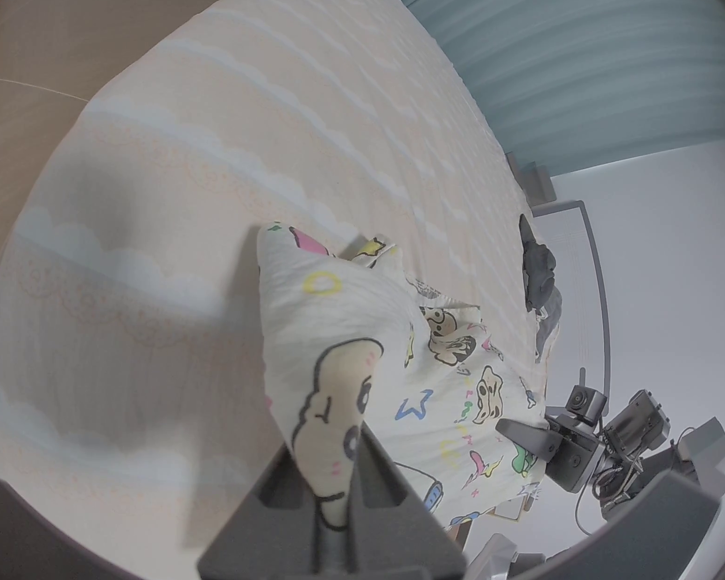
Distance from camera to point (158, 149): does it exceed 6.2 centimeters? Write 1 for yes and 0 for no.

1

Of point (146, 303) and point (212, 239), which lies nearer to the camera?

point (146, 303)

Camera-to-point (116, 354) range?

6.8 centimeters

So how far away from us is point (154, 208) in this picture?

8.5 centimeters

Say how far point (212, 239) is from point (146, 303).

4.4 centimeters

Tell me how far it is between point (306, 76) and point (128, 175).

18.0 centimeters

